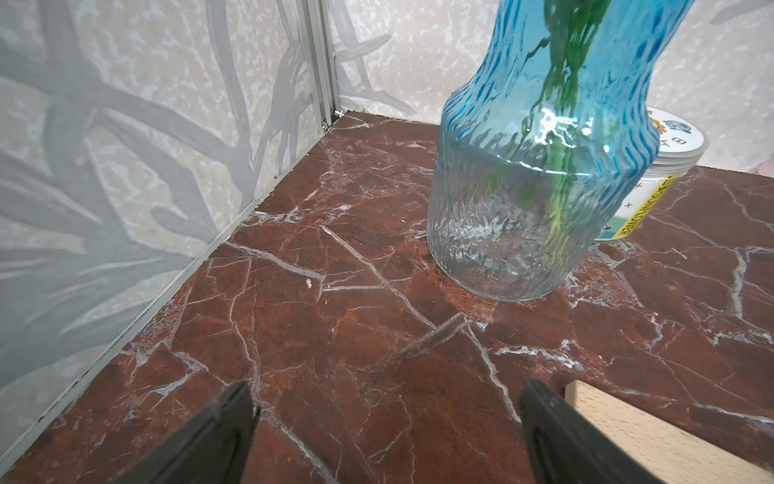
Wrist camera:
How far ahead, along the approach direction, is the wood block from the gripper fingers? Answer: 1.4 cm
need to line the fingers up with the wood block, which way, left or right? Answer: right
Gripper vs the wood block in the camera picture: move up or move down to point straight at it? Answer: down
